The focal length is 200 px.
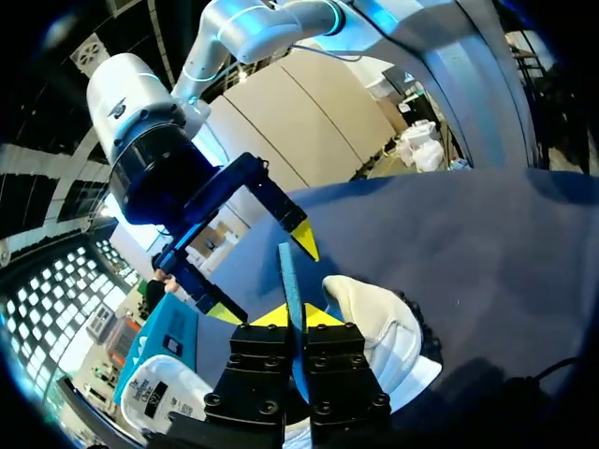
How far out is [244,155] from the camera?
148 mm

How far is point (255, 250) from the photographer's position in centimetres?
67.6

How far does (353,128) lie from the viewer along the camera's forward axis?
227.4cm

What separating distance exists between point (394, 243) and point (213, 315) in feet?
0.795

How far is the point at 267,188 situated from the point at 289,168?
207.0 centimetres

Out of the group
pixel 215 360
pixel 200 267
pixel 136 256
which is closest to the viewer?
pixel 215 360

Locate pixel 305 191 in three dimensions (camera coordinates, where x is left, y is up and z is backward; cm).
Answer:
(-3.0, 14.9, -77.1)

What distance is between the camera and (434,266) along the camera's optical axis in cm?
18.3

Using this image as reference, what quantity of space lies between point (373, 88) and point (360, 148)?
940 mm

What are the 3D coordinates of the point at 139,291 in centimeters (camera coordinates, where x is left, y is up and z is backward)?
(460.3, -181.4, -419.0)

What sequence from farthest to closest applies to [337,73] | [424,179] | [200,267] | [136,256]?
[337,73], [136,256], [200,267], [424,179]

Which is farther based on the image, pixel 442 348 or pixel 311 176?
pixel 311 176

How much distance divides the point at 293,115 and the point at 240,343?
2.360m

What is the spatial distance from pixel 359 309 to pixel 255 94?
2360 millimetres

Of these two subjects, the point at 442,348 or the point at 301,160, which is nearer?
the point at 442,348

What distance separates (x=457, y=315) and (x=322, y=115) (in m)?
2.469

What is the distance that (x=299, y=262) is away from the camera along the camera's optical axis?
410 millimetres

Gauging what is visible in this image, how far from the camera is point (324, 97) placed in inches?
80.91

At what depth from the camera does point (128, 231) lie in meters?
1.234

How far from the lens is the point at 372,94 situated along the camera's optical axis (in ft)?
7.112

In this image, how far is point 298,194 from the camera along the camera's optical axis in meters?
0.812

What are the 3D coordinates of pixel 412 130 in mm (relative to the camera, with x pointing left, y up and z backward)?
(-1297, 1121, -1771)

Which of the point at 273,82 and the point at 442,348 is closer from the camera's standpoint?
the point at 442,348
